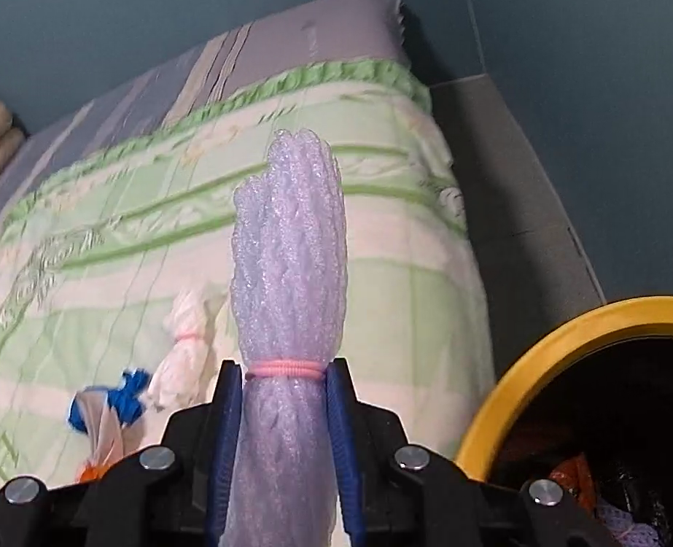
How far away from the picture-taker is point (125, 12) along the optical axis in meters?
1.405

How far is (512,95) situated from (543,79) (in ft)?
1.260

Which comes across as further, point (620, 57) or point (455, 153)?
point (455, 153)

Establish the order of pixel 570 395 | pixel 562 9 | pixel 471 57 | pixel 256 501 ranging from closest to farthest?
pixel 256 501, pixel 570 395, pixel 562 9, pixel 471 57

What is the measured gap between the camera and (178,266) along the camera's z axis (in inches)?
20.24

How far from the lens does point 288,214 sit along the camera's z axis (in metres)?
0.127

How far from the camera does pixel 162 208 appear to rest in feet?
2.036

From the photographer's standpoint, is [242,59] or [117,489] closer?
[117,489]

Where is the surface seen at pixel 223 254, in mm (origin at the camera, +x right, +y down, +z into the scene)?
(-125, -21, 488)

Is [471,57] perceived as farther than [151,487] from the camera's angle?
Yes

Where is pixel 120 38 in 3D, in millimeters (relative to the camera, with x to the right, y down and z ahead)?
(-859, -964, 1492)

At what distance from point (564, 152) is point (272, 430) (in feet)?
3.404

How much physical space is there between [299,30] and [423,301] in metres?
1.069

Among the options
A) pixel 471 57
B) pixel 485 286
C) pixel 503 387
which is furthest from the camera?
pixel 471 57

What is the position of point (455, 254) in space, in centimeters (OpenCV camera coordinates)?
(12.3, -1.9, 45.2)

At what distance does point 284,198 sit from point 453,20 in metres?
1.668

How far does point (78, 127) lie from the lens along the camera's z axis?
1428 mm

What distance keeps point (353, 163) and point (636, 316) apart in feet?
1.156

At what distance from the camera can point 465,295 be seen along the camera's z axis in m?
0.418

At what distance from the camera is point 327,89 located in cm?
67.1

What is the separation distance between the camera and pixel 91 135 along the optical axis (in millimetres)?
1255

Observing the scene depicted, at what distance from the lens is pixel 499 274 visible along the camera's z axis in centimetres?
100.1

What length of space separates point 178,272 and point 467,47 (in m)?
1.502
